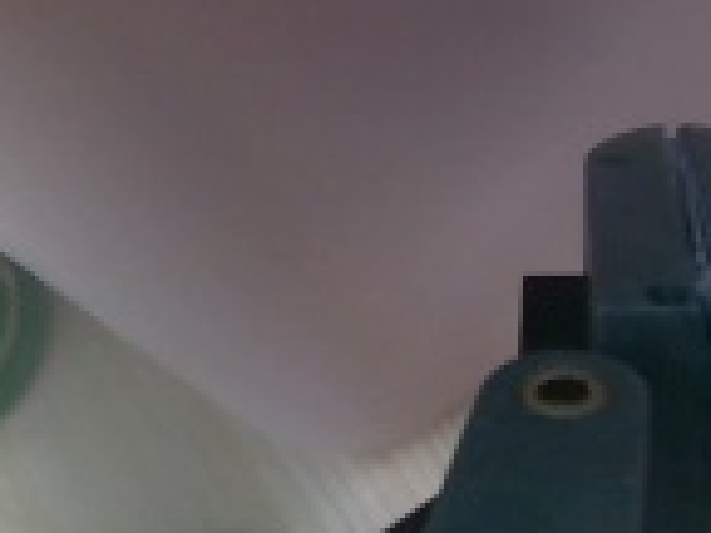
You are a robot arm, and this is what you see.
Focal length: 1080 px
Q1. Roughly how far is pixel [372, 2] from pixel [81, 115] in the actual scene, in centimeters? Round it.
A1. It comes to 2 cm.

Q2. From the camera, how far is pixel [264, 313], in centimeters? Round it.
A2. 12 cm or so.

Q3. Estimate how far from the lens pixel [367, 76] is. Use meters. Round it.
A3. About 0.08 m.

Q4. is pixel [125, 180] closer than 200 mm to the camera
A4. yep

